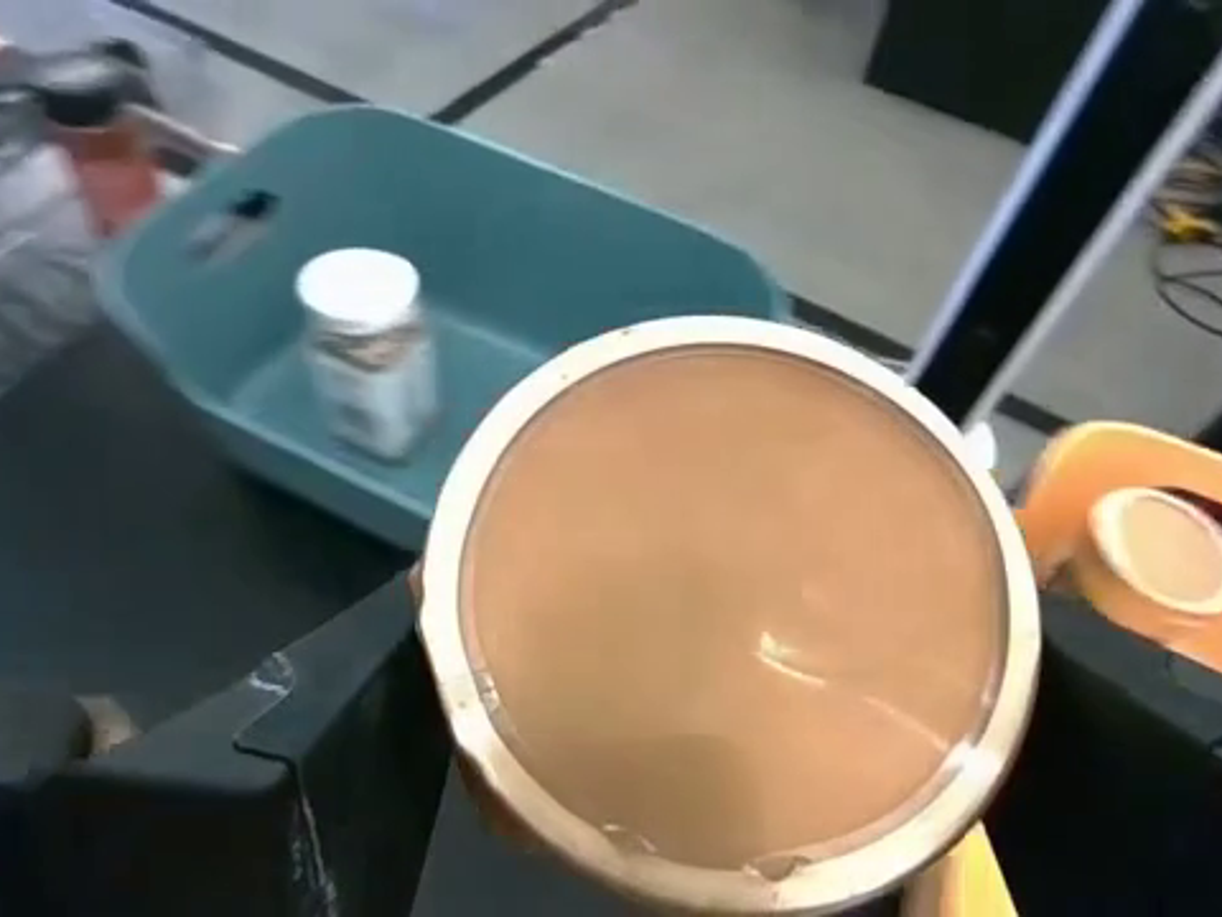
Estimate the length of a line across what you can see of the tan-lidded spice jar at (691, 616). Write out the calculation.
Physical size ≈ 5.7 cm
Edge pixels: (418, 616), (1039, 616)
Apparent size = 1039 - 418 = 621 px
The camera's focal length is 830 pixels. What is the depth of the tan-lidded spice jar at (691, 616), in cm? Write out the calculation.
Depth = focal length × physical size / apparent size = 830 × 5.7 / 621 = 7.6 cm
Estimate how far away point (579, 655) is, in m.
0.077
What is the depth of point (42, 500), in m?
0.413
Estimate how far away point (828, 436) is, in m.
0.087
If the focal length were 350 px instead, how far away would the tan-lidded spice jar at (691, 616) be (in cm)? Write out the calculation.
Depth = focal length × physical size / apparent size = 350 × 5.7 / 621 = 3.2 cm
